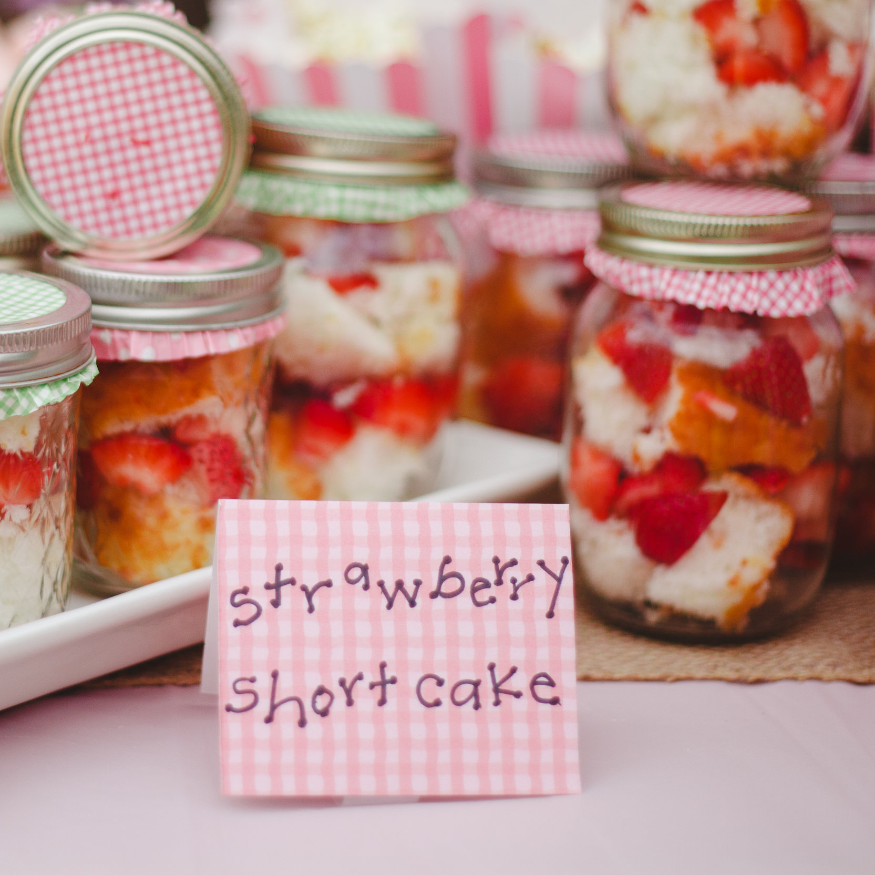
Query: How wide is the glass mason jar with strawberry shortcake near (706, 407) where the fingers would close on it? Report lengths in mm. Tell me briefly.
Result: 78 mm wide.
Query: Test: the pink striped sign card near (394, 651) width greater than 70 mm?
Result: Yes.
Query: What's the biggest dimension of the glass mason jar with strawberry shortcake near (706, 407)? Report lengths in mm. Tell me briefly.
Result: 136 mm, roughly.
